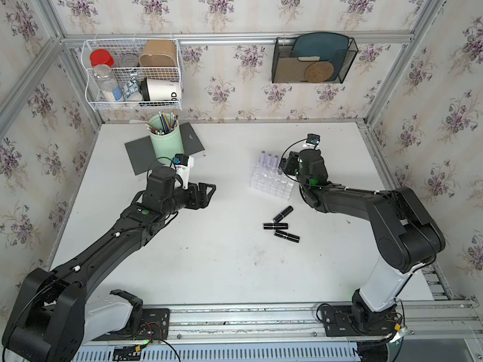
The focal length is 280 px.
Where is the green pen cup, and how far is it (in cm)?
(165, 133), 91.9 cm
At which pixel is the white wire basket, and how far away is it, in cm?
(138, 73), 96.1 cm
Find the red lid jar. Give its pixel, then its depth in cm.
(98, 56), 93.8 cm
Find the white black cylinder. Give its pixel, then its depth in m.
(150, 89), 0.936 m
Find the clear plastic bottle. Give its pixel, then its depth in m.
(103, 76), 0.859 m
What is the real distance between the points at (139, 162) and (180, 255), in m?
0.370
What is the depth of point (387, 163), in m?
1.153
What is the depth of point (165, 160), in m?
1.043
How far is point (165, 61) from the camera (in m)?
0.923
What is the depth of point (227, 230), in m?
0.917
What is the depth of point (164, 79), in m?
0.979
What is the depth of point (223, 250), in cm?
88.2
